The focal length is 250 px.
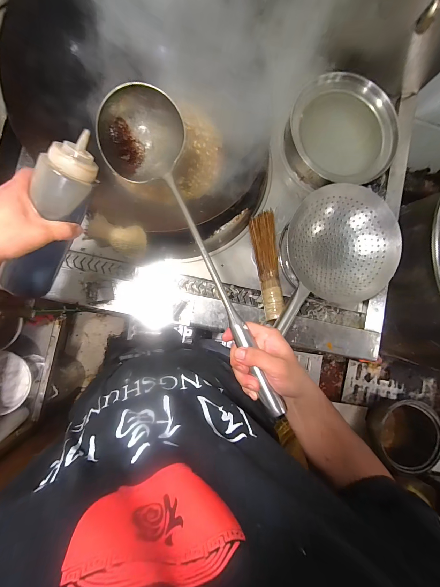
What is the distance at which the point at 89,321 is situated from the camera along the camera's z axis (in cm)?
138.2

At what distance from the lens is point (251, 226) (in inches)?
26.78

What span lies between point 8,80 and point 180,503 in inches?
26.13

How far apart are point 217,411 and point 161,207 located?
49.2cm

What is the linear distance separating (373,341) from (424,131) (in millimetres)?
1089

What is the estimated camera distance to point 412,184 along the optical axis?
4.236 feet

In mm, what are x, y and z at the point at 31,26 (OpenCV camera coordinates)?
(-313, -443, 421)

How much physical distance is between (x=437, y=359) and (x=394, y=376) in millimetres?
919

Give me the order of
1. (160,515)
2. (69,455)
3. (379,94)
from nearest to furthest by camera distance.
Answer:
(160,515), (69,455), (379,94)

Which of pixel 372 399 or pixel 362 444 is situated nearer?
pixel 362 444

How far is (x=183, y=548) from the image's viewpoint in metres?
0.187

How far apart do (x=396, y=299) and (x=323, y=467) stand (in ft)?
2.339

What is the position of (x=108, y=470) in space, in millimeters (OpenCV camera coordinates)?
(-109, 173, 248)

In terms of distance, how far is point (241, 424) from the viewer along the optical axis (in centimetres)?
30.0

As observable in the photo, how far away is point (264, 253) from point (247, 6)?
1.407 feet

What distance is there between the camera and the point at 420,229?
758 millimetres

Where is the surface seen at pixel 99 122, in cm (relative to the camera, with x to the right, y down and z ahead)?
(-19.3, -27.2, 40.5)

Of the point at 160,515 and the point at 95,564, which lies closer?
the point at 95,564

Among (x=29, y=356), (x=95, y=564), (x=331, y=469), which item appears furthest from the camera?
(x=29, y=356)

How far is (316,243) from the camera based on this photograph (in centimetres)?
72.0

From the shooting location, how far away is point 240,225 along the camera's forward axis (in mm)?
688

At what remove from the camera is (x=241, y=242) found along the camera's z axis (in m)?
0.701

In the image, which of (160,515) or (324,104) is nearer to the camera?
(160,515)
